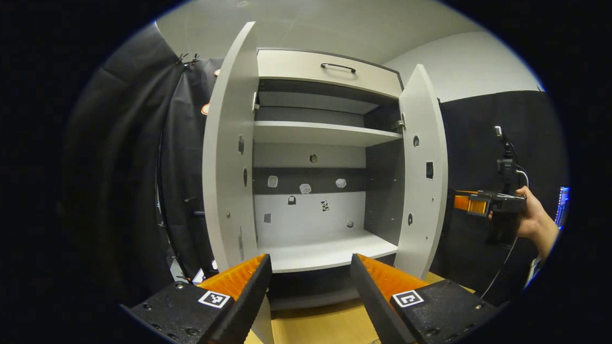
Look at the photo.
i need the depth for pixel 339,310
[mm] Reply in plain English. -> From the lens, pixel 339,310 is about 463 millimetres away.
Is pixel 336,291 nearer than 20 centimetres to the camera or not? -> no
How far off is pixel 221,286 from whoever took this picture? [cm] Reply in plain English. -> Measured from the camera, pixel 221,286 is 7.7 centimetres away.
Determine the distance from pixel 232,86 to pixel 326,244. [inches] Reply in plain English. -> Straight-line distance, pixel 232,86 to pixel 326,244: 24.1 inches.
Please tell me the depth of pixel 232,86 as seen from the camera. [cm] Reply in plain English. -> Pixel 232,86 lies at roughly 17.2 centimetres from the camera.
